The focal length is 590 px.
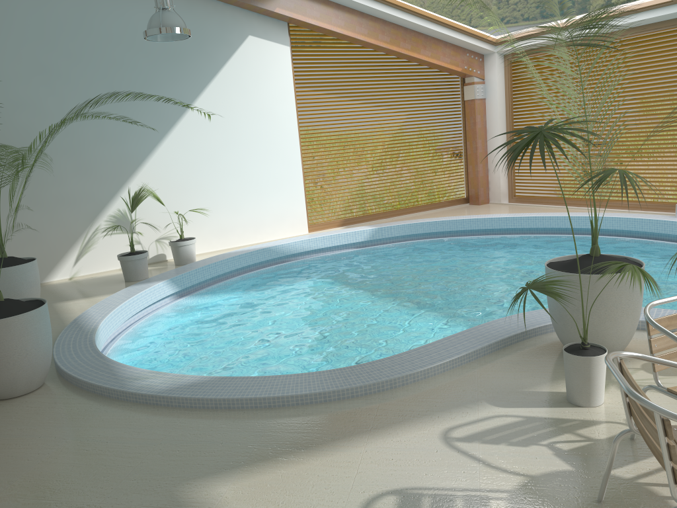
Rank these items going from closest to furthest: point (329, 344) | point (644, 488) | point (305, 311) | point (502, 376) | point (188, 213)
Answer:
point (644, 488) < point (502, 376) < point (329, 344) < point (305, 311) < point (188, 213)

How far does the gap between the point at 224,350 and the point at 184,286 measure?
2418 millimetres

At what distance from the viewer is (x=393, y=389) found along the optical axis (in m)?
3.95

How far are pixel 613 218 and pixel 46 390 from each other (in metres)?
8.27

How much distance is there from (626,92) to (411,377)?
8.39 m

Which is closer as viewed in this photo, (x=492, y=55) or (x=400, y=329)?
(x=400, y=329)

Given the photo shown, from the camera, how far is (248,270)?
9.21 meters

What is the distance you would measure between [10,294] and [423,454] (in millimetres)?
5155

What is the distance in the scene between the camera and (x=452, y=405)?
3.66m

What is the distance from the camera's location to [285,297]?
7.53 meters

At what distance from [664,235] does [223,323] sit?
21.6 ft

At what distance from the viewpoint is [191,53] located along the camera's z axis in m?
9.15

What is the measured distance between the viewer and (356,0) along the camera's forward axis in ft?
32.4

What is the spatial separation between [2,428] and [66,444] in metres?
0.64

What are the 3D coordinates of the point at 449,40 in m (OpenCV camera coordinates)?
(2.15, -4.12, 11.30)

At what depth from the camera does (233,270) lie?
8979mm

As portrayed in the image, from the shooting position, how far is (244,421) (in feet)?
12.1

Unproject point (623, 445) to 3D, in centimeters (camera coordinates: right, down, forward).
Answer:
(148, 100, 305)

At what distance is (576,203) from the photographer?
11.0 m

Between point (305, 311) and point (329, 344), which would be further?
point (305, 311)

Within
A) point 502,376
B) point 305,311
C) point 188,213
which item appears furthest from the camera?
point 188,213

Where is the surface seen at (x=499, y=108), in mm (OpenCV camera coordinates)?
(3284, -2960, 11959)

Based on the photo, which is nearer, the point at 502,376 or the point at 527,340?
the point at 502,376
